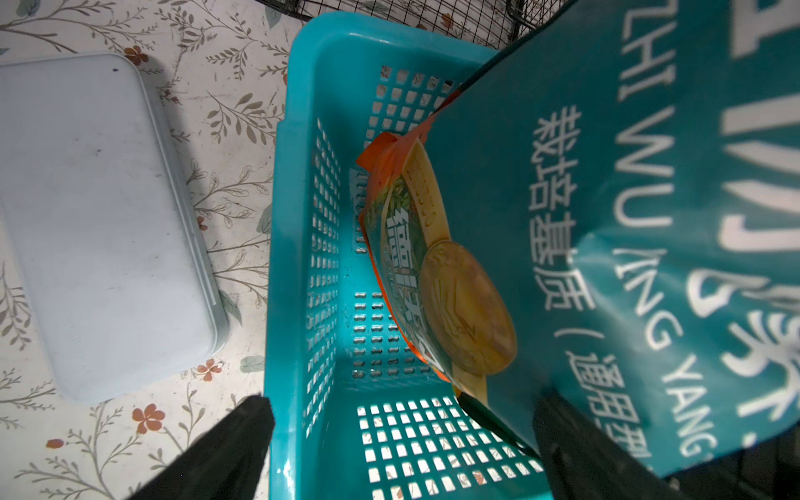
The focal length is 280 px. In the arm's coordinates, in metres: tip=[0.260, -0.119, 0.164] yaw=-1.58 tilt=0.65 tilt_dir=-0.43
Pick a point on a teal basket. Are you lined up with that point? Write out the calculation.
Teal basket: at (376, 434)
Where the gripper would land if lowered straight down: (347, 332)
Error right in the image ~ 0.017 m
Error up in the image ~ -0.061 m
Image right, in the arm's axes = (cos(yaw), sin(yaw)) = (cos(-1.58), sin(-1.58)) = (-0.009, -1.000)
Image up, in the arm's axes = (-sin(yaw), cos(yaw)) = (1.000, -0.009)
Move = error right * image right + error up * image up = 0.017 * (-0.009, -1.000) + (-0.061) * (1.000, -0.009) = (-0.061, -0.016) m
New position = tip + move = (0.260, -0.119) + (-0.061, -0.016) = (0.199, -0.135) m
Length of the move = sqrt((-0.061)**2 + (-0.016)**2) = 0.063 m
Lined up (within 0.02 m)? 0.063 >= 0.02, so no
